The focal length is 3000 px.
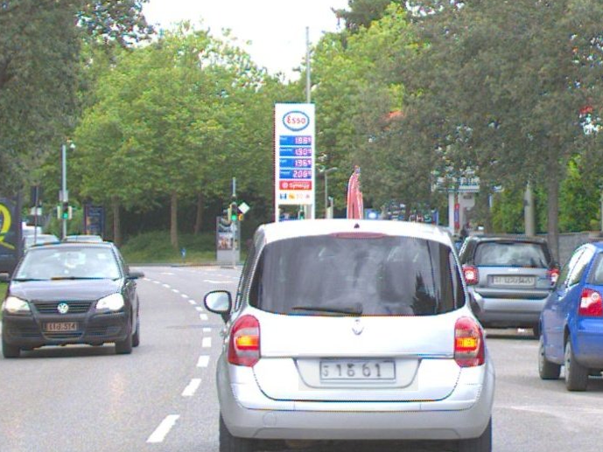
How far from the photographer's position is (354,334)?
17092mm

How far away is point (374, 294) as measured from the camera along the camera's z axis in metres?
17.1

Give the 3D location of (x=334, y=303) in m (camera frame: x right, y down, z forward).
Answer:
(0.19, 0.44, 17.02)

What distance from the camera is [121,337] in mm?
38354

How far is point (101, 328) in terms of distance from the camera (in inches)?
1502

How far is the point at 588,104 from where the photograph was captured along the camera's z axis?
44.9 metres

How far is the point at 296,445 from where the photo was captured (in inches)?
672

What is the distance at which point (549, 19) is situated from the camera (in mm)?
45446

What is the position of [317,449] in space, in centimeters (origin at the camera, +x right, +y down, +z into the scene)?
(9, 127, 1710)

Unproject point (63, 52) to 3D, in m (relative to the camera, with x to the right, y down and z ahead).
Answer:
(-4.78, -3.46, 60.66)

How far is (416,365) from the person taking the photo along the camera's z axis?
671 inches

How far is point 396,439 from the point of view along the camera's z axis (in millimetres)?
17088
